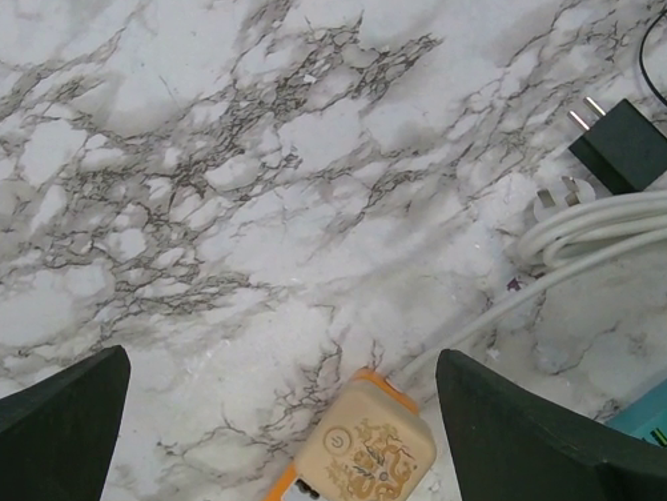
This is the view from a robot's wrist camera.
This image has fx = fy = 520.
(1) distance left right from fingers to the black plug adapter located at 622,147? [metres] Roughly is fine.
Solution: right: 0.19 metres
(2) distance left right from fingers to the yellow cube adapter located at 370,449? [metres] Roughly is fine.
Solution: right: 0.04 metres
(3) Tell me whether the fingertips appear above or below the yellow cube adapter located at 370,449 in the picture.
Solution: above
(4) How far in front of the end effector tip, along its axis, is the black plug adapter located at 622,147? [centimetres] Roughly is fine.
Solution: 18 centimetres
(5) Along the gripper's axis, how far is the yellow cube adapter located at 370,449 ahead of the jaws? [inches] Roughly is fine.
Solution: 1 inch
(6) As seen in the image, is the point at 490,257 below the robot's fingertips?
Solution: no
